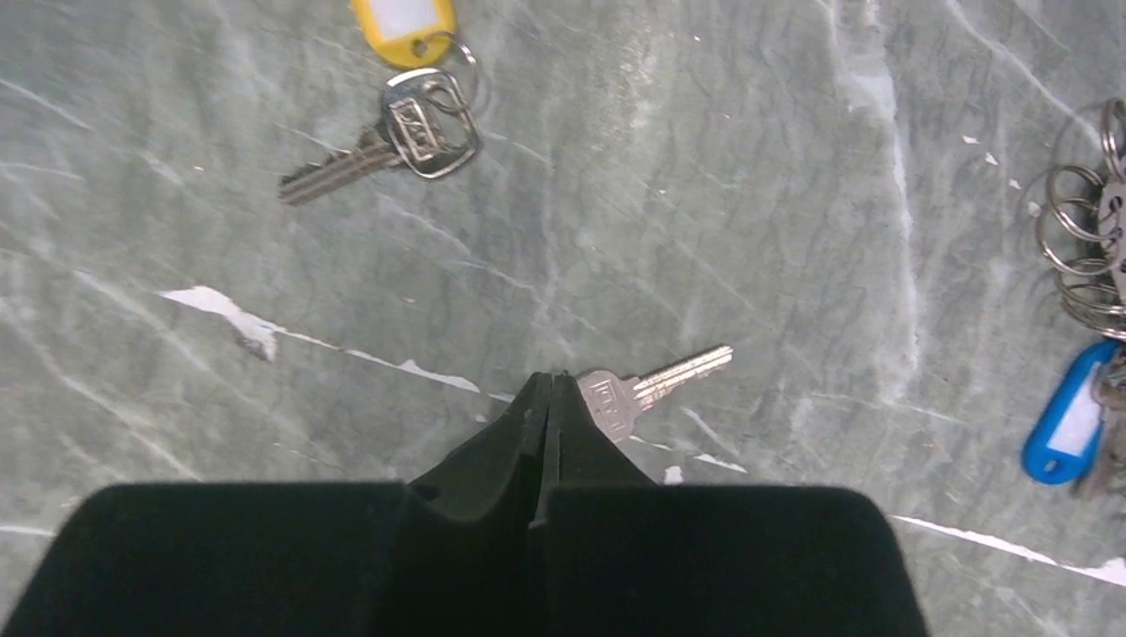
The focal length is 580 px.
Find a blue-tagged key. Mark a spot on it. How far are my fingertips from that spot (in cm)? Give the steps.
Where the fingertips would meet: pixel (551, 388), depth ≈ 14.9 cm
Blue-tagged key: pixel (1061, 447), depth ≈ 17.9 cm
Forward = object depth - fingertip depth = 17.9 - 14.9 = 3.0 cm
Right of the fingertips ≈ 15.9 cm
Down from the fingertips ≈ 2.3 cm
Total distance = √(forward² + right² + down²) = √(3.0² + 15.9² + 2.3²) = 16.3 cm
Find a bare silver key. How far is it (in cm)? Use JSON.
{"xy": [615, 397], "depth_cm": 16.8}
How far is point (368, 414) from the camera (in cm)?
16.4
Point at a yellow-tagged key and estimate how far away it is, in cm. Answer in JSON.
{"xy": [404, 49], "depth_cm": 13.7}
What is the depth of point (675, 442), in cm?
17.3
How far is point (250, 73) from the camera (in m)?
0.14
